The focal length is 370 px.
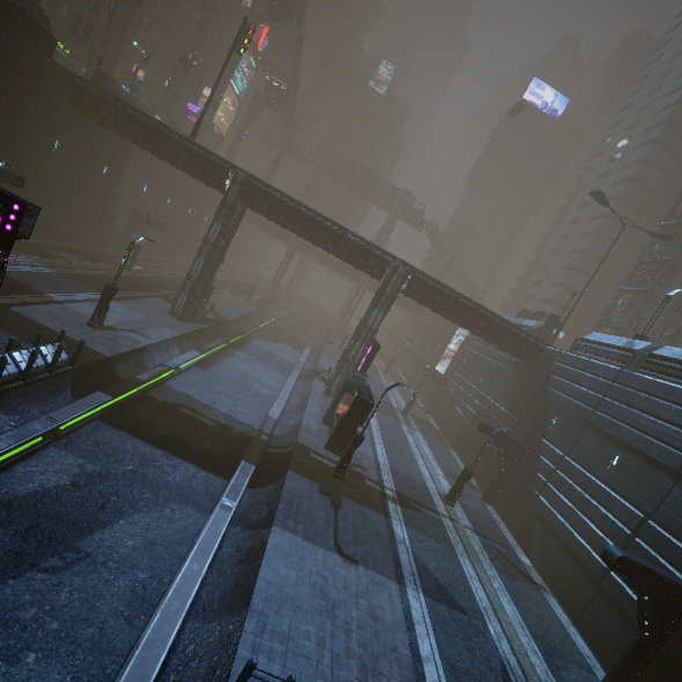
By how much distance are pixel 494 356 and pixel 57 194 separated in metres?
39.8

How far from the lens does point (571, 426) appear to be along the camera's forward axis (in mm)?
22314

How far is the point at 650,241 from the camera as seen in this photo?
4028 centimetres

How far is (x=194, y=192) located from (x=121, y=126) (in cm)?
2372

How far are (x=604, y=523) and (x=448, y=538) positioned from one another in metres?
7.38

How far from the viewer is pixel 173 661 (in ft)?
28.0

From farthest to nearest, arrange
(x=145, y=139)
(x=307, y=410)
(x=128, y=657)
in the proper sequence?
(x=145, y=139) → (x=307, y=410) → (x=128, y=657)

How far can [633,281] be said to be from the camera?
136ft

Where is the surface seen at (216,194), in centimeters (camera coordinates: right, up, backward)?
(-1860, 2195, -5595)

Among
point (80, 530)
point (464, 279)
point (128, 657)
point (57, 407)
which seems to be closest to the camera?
point (128, 657)

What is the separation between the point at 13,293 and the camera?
19343 mm

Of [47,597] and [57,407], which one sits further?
[57,407]

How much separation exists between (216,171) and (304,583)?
26696mm

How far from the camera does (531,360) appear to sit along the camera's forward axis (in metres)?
29.1

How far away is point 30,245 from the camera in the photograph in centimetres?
2766

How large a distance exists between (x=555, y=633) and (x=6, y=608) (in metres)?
18.8

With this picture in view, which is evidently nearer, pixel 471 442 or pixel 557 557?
pixel 557 557

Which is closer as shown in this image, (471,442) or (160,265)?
(471,442)

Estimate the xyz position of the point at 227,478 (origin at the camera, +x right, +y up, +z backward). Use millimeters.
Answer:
(-4799, -5862, -15773)

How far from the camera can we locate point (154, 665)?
7.73 meters

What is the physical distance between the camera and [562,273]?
58.7 meters

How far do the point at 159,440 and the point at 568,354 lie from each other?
25.9 m

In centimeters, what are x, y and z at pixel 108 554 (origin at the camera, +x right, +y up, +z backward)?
(-634, -586, -1024)
